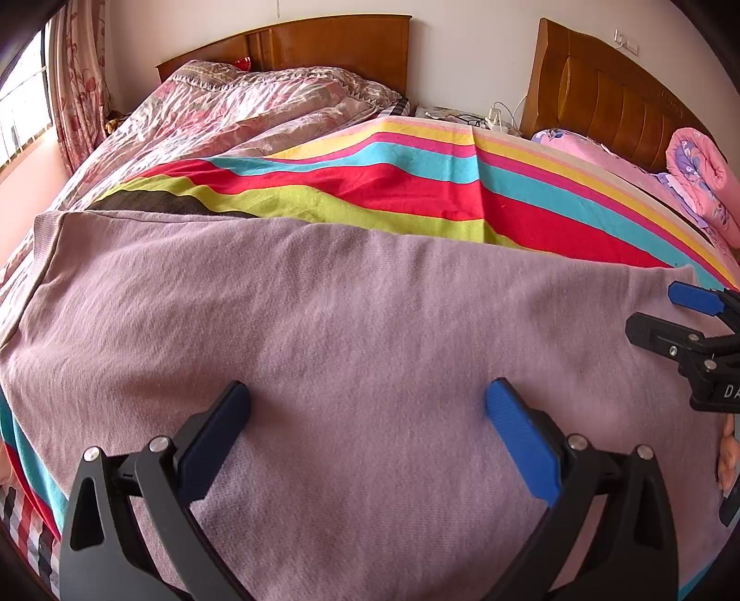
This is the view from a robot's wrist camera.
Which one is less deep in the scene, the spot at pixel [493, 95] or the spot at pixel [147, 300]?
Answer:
The spot at pixel [147, 300]
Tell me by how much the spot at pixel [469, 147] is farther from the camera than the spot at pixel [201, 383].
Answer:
Around 17.7 cm
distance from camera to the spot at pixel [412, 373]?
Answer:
Around 10.9 cm
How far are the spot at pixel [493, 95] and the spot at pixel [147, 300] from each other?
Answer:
Around 157.9 cm
